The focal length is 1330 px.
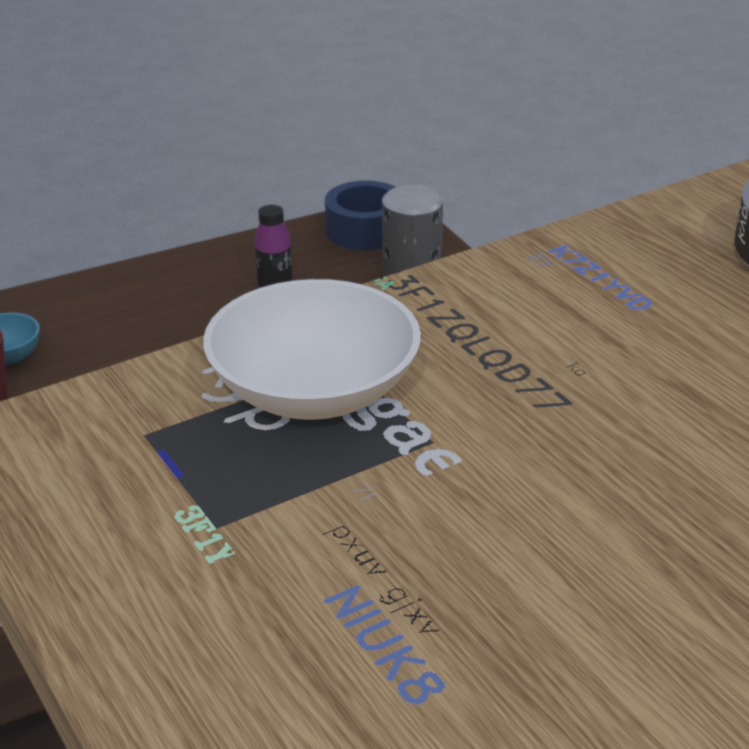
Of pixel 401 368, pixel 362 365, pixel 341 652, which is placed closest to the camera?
pixel 341 652

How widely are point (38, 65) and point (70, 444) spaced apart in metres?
3.026

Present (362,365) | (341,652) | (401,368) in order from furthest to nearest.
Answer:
(362,365)
(401,368)
(341,652)

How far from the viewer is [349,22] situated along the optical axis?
359.1cm

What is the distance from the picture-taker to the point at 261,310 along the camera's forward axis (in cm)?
58.4

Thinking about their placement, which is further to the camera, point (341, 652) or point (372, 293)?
point (372, 293)

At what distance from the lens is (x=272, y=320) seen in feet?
1.924

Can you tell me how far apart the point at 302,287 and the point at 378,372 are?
55 millimetres

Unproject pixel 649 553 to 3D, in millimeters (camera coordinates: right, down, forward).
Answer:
(100, 65, 483)

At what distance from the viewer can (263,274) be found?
5.291 feet

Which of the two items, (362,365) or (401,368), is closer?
(401,368)

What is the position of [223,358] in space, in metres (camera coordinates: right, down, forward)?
(-0.063, -0.007, 0.559)

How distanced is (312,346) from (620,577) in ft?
0.600

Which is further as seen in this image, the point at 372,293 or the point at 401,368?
the point at 372,293

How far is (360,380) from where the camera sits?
1.859ft

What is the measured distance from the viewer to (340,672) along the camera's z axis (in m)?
0.438

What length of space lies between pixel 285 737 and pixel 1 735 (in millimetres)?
1312

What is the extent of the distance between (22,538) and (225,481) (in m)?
0.079

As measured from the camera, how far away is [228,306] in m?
0.573

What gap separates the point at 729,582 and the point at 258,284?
1205 millimetres

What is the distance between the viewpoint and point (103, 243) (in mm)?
2610

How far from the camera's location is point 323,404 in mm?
521

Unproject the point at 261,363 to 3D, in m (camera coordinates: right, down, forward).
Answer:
(-0.049, -0.005, 0.576)
